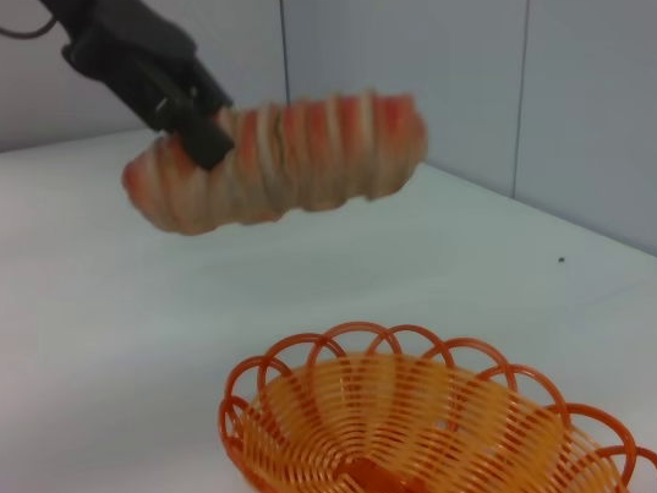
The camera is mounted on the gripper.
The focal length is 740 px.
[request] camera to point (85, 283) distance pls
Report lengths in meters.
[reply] 0.520 meters
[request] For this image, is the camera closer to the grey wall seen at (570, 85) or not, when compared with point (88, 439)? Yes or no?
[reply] no
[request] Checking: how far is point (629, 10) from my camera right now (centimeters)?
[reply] 48.0 centimeters
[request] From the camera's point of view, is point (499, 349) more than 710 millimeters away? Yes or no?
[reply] no
